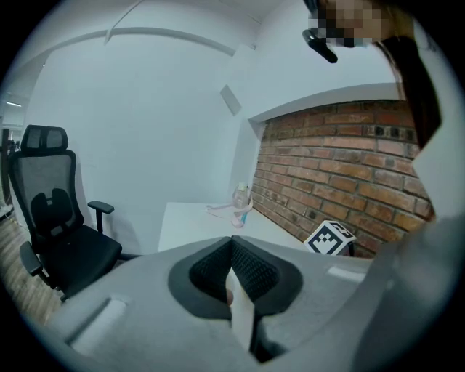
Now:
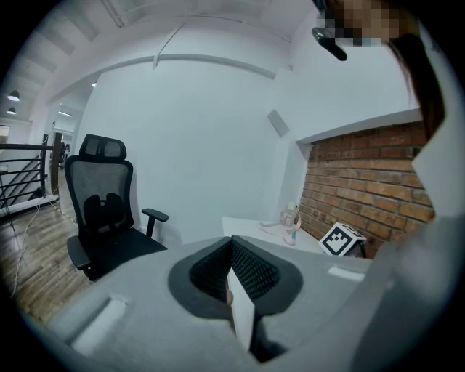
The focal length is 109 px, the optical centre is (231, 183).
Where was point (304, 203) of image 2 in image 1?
[256, 184]
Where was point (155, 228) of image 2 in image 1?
[106, 222]
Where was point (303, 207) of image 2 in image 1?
[255, 187]
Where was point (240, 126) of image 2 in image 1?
[188, 102]
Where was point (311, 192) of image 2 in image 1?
[262, 172]
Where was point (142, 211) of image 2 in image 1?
[88, 204]
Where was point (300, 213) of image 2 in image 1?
[252, 193]
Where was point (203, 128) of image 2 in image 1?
[147, 105]
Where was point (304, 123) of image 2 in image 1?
[256, 100]
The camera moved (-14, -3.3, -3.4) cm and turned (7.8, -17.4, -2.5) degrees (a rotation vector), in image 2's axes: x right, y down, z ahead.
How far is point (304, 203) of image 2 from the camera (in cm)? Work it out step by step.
In image 1: (256, 184)
Lens distortion: too large to triangulate
Depth ≈ 77.0 cm
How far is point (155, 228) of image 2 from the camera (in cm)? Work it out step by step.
In image 1: (106, 222)
Lens distortion: too large to triangulate
Depth ≈ 85.1 cm
